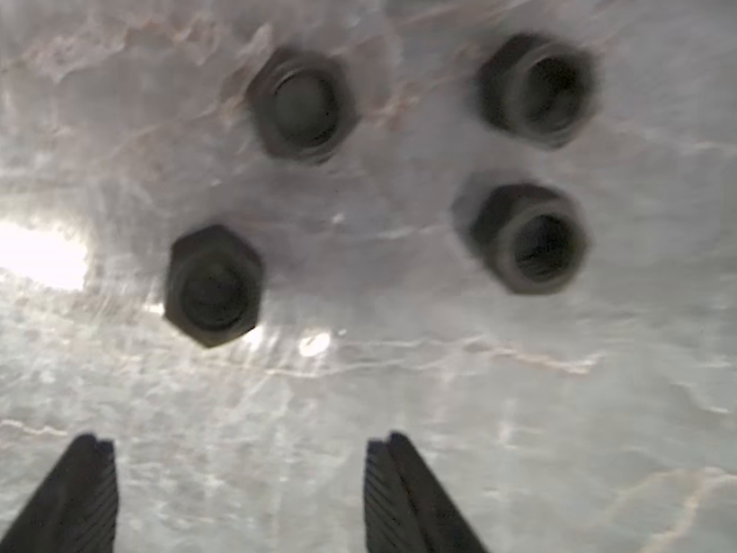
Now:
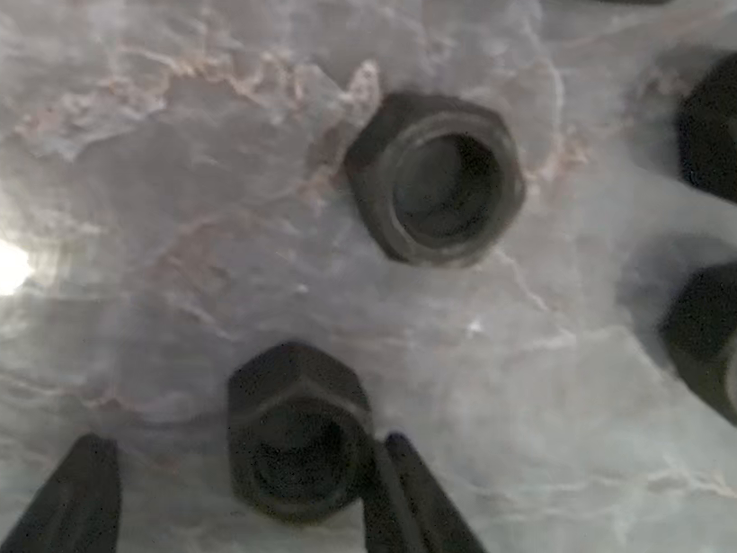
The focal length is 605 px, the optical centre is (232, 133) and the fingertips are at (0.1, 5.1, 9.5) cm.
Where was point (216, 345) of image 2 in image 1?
[155, 220]
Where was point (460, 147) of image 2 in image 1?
[324, 87]
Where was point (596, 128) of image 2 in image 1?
[423, 81]
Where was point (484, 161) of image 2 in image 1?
[333, 94]
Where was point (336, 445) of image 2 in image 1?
[240, 293]
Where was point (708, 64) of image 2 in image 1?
[500, 41]
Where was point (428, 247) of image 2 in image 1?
[294, 151]
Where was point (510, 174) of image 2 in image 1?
[348, 102]
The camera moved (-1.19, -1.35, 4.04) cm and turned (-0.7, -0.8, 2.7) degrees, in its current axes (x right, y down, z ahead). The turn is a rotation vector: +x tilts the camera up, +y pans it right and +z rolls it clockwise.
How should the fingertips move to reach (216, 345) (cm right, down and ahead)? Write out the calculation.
In image 1: (155, 220)
Lens distortion: small
Corrected for the turn = (155, 220) rotated by (0.7, 0.8, -2.7) degrees = (168, 216)
Disparity in y = 216 - 345 = -129 px
Pixels from centre = 216 - 133 = 83 px
Depth = (focal length * move down - pixels from centre * move ahead) / disparity = (605 * (-1.35) - 83 * 4.04) / (-129) = (-816.75 - 335.32) / (-129) = -1152.07 / (-129) = 8.9 cm
Right of the camera ~ -0.2 cm
Down from the camera ~ 2.9 cm
Offset = (right, down, depth) - fingertips = (-0.2, 2.9, 8.9) - (0.1, 5.1, 9.5) = (-0.3, -2.2, -0.6) cm
Would closing now pinch that exact spot? no
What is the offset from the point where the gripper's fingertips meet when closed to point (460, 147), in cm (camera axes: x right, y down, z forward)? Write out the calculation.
In image 1: (324, 87)
Lens distortion: small
Corrected for the turn = (324, 87) rotated by (0.7, 0.8, -2.7) degrees = (330, 75)
Disparity in x = 330 - 460 = -130 px
Pixels from centre = 330 - 232 = 98 px
Depth = (focal length * move right - pixels from centre * move ahead) / disparity = (605 * (-1.19) - 98 * 4.04) / (-130) = (-719.95 - 395.92) / (-130) = -1115.87 / (-130) = 8.6 cm
Right of the camera = (x - centre x) * depth / focal length = (460 - 232) * 8.6 / 605 = 3.2 cm
Down from the camera = (y - centre y) * depth / focal length = (147 - 133) * 8.6 / 605 = 0.2 cm
Offset = (right, down, depth) - fingertips = (3.2, 0.2, 8.6) - (0.1, 5.1, 9.5) = (3.1, -4.9, -0.9) cm
Would closing now pinch that exact spot? no
